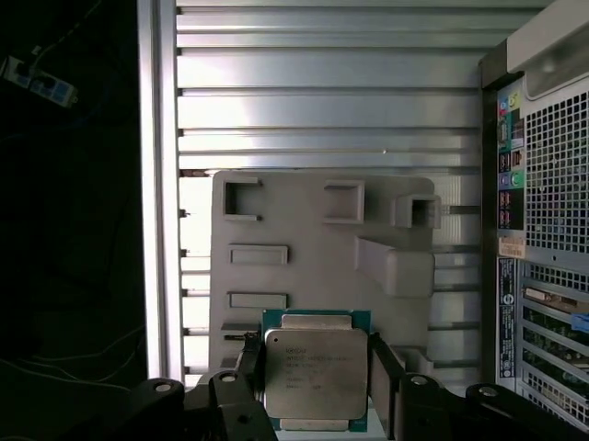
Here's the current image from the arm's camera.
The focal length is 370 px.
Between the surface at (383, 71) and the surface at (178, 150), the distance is 218 millimeters.
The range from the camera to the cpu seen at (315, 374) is 148 millimeters.
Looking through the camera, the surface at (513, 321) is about 354 millimeters away.
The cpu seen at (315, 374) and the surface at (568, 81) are 276 millimeters apart.
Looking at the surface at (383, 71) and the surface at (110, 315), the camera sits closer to the surface at (383, 71).
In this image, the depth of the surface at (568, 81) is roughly 260 millimeters.
